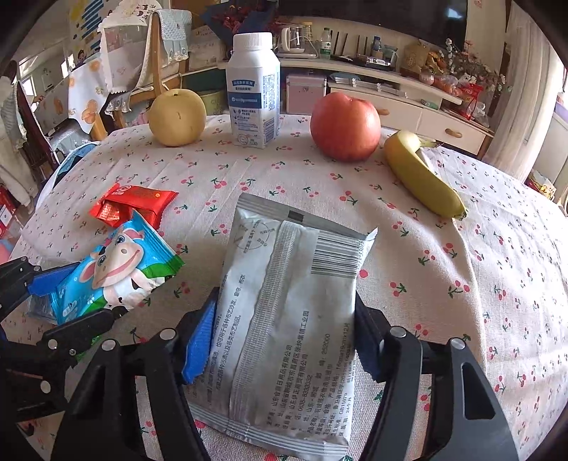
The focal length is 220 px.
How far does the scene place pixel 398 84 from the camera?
0.909 metres

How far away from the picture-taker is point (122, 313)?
104mm

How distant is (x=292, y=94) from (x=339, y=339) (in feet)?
4.063

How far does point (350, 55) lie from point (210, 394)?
161.5 centimetres

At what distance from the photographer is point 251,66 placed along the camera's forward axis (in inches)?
6.42

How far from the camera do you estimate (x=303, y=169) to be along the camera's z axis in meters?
0.208

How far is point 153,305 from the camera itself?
0.401ft

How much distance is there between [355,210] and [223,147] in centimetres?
17.3

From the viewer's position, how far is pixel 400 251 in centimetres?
14.3

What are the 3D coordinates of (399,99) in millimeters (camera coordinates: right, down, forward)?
(636, -762, 929)

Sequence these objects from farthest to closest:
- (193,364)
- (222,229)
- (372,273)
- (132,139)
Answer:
(132,139) > (222,229) > (372,273) > (193,364)

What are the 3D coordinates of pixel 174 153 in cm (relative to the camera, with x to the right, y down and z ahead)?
(-14.2, -10.5, 24.1)

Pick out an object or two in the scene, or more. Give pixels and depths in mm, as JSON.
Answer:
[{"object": "grey sachet", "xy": [284, 319], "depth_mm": 94}]

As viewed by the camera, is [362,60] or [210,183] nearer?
[210,183]

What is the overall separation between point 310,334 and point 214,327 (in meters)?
0.044

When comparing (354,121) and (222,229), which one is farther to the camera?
(354,121)

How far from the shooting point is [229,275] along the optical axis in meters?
0.107

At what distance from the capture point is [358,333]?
0.087m
